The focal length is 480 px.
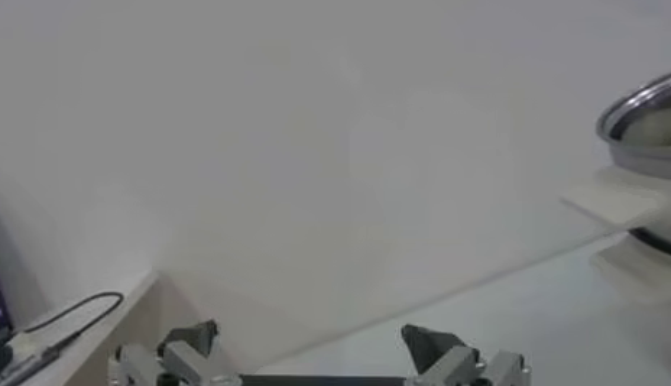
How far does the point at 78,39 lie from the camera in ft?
2.02

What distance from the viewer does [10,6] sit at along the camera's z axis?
1.996ft

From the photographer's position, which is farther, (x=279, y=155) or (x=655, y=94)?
(x=279, y=155)

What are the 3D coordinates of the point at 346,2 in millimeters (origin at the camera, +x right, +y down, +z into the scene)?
(12, -239, 612)

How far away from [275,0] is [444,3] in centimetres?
21.1

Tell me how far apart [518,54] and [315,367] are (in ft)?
1.59

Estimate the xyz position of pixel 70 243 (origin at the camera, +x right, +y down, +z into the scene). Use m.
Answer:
(-0.397, 0.075, 0.673)

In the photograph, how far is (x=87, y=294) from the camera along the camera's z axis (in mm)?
688

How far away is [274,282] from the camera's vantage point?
26.89 inches

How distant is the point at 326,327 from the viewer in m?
0.69

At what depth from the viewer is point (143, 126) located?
0.64m

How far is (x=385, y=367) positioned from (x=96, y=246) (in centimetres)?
44.7

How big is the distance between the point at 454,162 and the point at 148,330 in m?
0.51

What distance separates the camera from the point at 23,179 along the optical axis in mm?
653

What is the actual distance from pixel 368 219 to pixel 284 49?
0.25 meters

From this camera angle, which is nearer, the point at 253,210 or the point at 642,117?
the point at 642,117

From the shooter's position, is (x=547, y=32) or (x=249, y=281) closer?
(x=547, y=32)

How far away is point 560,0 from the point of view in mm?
612

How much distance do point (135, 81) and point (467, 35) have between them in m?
0.44

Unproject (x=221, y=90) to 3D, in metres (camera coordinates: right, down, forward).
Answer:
(-0.153, -0.137, 0.632)

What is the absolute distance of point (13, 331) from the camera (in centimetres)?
60.9
